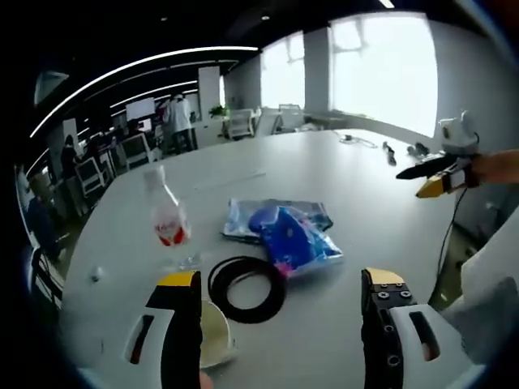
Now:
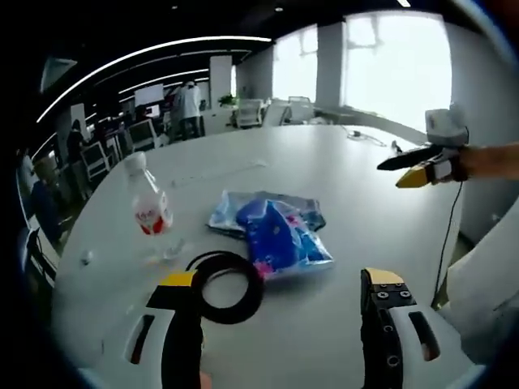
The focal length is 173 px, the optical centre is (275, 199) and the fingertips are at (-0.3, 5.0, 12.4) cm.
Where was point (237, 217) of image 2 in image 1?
[249, 224]
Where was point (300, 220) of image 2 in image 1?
[309, 222]
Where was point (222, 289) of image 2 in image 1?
[246, 291]
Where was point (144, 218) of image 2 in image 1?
[165, 230]
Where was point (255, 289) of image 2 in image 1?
[278, 289]
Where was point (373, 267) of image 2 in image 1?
[373, 266]
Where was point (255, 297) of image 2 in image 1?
[278, 296]
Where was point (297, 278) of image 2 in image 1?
[312, 274]
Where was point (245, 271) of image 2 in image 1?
[266, 272]
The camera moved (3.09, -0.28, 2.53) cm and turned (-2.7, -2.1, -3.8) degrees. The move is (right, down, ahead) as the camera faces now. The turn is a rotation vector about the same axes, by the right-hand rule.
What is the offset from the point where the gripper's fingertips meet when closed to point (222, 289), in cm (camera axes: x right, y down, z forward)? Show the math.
In image 1: (246, 291)
Lens distortion: too large to triangulate
Depth ≈ 20.9 cm
Right of the camera ≈ -7.4 cm
Down from the camera ≈ 12.6 cm
From the fingertips = (right, down, depth) - fingertips = (-7.4, 12.6, 20.9) - (-0.3, 5.0, 12.4) = (-7.1, 7.6, 8.5) cm
If I closed now, would that point be between the fingertips? no
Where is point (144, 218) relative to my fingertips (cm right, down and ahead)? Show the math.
In image 1: (165, 230)
Lens distortion: too large to triangulate
Depth ≈ 18.6 cm
Right of the camera ≈ -18.0 cm
Down from the camera ≈ 2.6 cm
From the fingertips = (right, down, depth) - fingertips = (-18.0, 2.6, 18.6) - (-0.3, 5.0, 12.4) = (-17.7, -2.4, 6.2) cm
If I closed now, would that point be between the fingertips? no
